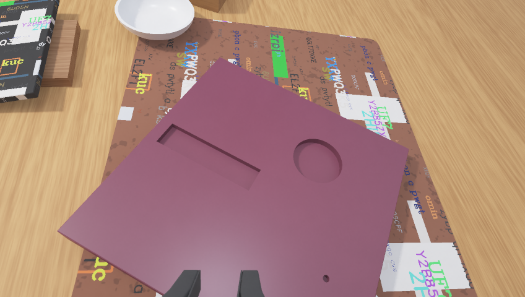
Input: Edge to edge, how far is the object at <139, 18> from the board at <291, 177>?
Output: 52 mm.
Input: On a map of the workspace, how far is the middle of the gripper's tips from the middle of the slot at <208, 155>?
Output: 99 mm.
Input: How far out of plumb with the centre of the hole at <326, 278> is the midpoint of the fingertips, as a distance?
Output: 73 mm.
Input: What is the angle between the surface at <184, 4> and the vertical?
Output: 23 deg.
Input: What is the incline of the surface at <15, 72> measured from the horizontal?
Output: 10 deg.
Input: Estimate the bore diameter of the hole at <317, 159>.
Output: 43 mm.
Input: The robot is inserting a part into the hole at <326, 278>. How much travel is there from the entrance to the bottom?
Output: 4 mm.
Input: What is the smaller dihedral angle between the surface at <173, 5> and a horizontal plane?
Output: 49 deg.
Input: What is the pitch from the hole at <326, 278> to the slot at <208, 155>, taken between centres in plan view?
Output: 124 mm.
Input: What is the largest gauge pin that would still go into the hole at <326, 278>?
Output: 5 mm.
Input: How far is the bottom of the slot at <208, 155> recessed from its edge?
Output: 5 mm.
